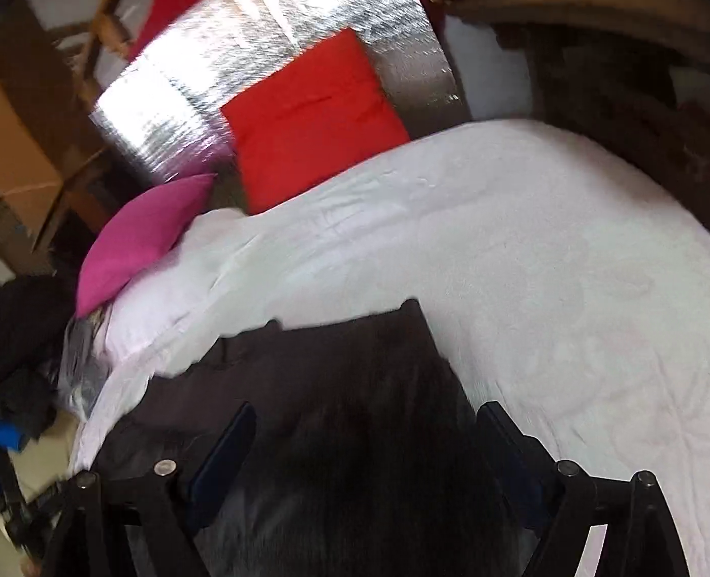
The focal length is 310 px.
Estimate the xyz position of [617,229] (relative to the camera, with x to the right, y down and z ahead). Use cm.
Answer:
(24.9, -6.2, 21.6)

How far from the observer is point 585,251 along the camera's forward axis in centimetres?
22.0

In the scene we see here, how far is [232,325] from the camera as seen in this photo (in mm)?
390

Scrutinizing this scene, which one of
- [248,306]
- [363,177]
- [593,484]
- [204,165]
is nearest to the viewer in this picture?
[593,484]

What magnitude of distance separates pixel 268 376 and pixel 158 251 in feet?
1.375

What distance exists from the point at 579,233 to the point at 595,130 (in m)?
0.537

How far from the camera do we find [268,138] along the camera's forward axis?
2.131 feet

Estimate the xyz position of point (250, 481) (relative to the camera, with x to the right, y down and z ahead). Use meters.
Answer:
(-0.075, 0.134, 0.180)

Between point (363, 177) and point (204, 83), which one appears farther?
point (204, 83)

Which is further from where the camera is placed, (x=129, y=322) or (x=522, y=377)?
(x=129, y=322)

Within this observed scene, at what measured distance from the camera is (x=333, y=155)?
0.604 metres

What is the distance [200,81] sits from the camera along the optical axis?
0.646 metres

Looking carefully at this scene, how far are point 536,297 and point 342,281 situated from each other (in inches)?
7.67

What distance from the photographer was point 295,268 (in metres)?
0.396

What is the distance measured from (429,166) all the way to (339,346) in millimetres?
316

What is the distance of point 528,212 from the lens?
0.913 ft

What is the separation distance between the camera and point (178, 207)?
606 mm

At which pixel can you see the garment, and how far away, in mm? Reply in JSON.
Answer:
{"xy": [356, 389], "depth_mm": 214}
